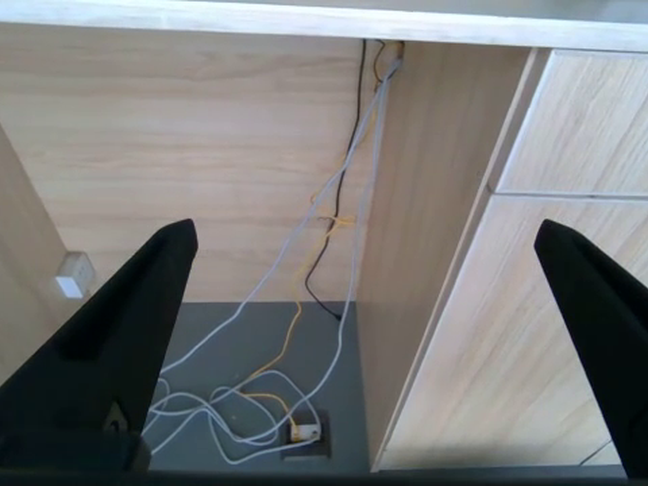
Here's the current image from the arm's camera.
the spot at (x=365, y=95) distance from viewpoint - 89.7 centimetres
the spot at (x=299, y=428) camera range - 112.6 centimetres
the spot at (x=471, y=141) depth estimate - 44.6 centimetres
est. distance the drawer at (x=643, y=122) to the spot at (x=365, y=95) - 60.0 centimetres
the spot at (x=471, y=141) / the spot at (x=228, y=334) distance - 100.9 centimetres
further back: the drawer at (x=643, y=122) or the spot at (x=228, y=78) - the spot at (x=228, y=78)
the spot at (x=299, y=428) to the spot at (x=470, y=57) dist - 95.0 centimetres
the spot at (x=470, y=57) depth - 46.3 centimetres
